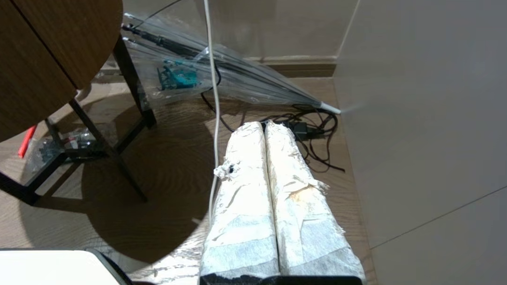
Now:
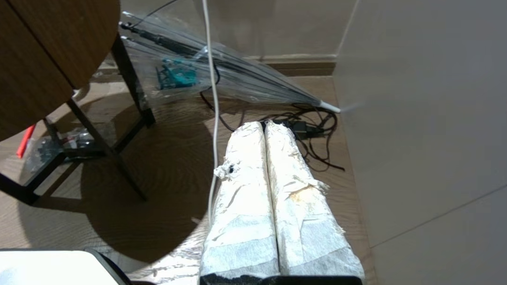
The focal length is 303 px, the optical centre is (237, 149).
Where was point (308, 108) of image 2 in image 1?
[309, 110]
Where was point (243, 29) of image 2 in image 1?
[244, 30]
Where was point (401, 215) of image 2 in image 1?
[401, 216]
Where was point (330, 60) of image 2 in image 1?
[330, 62]
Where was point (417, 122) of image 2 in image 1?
[417, 123]
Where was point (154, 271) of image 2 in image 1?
[155, 271]
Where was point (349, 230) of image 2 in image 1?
[349, 231]
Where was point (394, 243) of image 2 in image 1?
[394, 244]
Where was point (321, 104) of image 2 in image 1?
[321, 105]
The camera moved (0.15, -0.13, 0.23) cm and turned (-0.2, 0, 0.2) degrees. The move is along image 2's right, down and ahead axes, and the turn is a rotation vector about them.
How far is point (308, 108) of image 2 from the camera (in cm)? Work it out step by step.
Same point in image 1: (309, 110)
Lens distortion: small
Corrected for the turn = (309, 110) rotated by (0.2, 0, -0.2) degrees = (309, 109)
Parallax in x = 309 - 308 = 1 px, too small to triangulate
Depth by eye ≈ 92.2 cm
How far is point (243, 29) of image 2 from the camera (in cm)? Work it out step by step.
Same point in image 1: (244, 30)
Lens distortion: small
Corrected for the turn = (244, 30) rotated by (0.2, 0, -0.2) degrees = (244, 29)
Parallax in x = 244 - 243 = 1 px, too small to triangulate
Depth by eye ≈ 79.1 cm
